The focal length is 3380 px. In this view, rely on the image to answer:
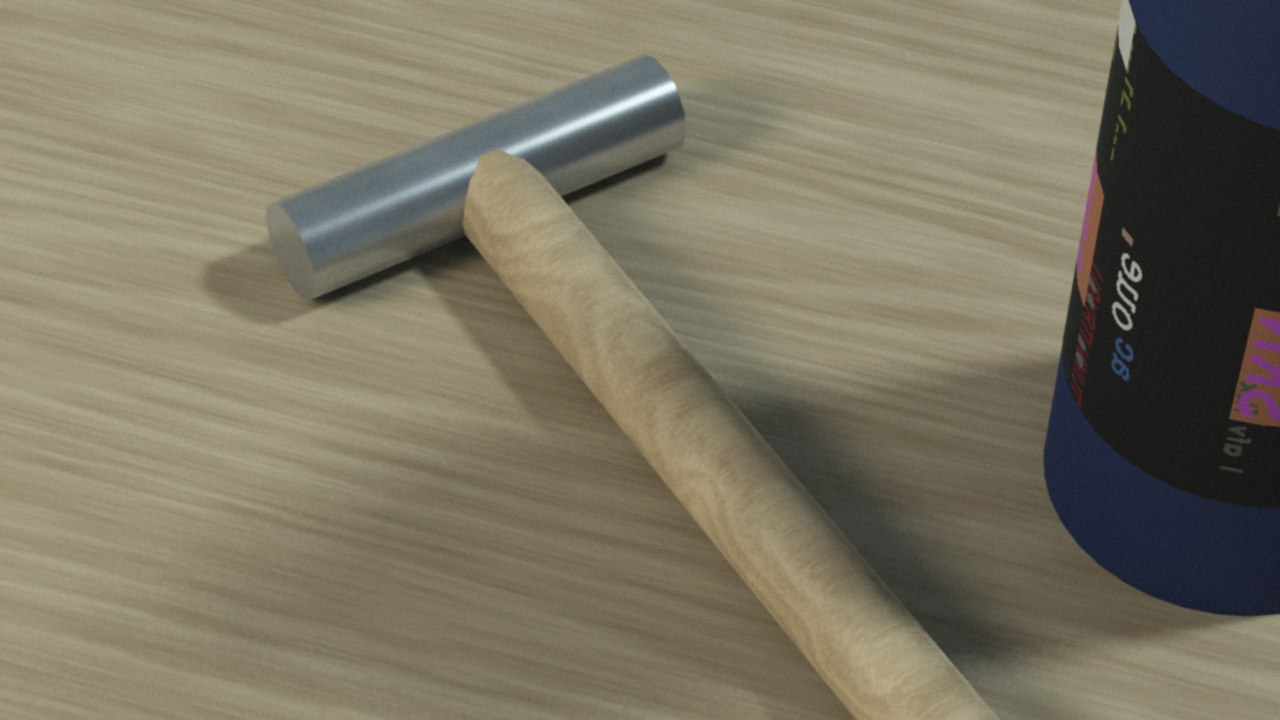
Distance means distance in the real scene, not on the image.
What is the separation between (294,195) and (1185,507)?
238 mm

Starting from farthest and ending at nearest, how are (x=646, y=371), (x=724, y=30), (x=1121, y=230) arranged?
(x=724, y=30), (x=646, y=371), (x=1121, y=230)

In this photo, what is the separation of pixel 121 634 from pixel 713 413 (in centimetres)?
14.8

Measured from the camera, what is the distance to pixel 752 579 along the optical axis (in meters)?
0.785

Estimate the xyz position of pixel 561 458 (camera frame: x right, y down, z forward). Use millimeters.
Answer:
(-19, 24, 827)

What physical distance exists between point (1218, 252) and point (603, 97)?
0.211 m

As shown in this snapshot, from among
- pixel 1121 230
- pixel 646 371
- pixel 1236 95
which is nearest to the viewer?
pixel 1236 95

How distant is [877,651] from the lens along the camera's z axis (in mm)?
759

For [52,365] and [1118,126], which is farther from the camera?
[52,365]

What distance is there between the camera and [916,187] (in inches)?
35.22

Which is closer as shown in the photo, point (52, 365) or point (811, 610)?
point (811, 610)

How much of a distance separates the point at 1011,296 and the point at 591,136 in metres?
0.116

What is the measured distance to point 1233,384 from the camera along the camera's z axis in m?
0.743

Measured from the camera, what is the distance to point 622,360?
81.8 centimetres

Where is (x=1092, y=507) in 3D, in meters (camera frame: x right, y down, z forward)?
(0.107, 0.035, 0.800)

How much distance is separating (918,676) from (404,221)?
0.620 feet

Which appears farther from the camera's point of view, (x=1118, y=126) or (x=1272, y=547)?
(x=1272, y=547)

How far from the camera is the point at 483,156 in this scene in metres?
0.862

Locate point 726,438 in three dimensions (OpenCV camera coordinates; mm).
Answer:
(20, 19, 799)

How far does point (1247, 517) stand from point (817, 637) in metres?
0.102

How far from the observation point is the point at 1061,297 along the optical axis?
0.869 m

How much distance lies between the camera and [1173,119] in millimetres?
705

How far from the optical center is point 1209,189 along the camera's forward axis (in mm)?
708
